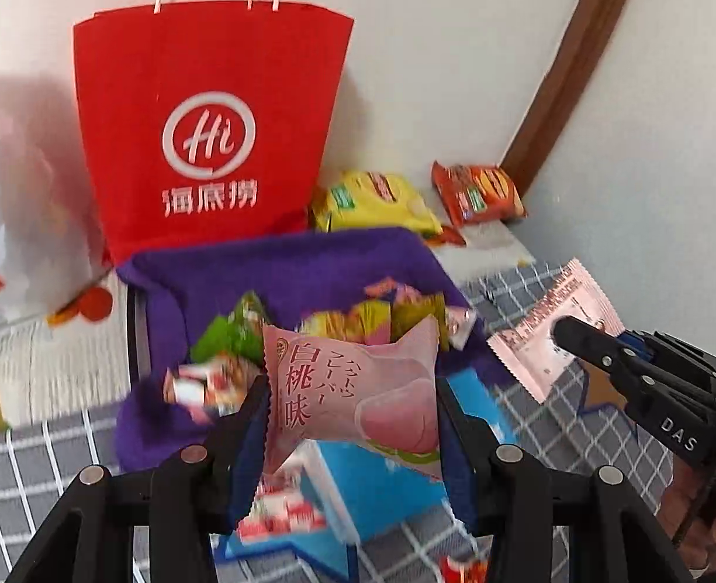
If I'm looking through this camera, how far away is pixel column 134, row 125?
8.9 inches.
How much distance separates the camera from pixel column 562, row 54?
18.0 inches.
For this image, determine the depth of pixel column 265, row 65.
9.6 inches.
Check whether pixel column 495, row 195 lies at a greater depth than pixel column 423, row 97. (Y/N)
Y.
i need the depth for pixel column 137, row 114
8.7 inches.
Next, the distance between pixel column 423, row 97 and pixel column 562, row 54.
11.8 inches.
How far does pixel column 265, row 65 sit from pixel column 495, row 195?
18.3 inches.
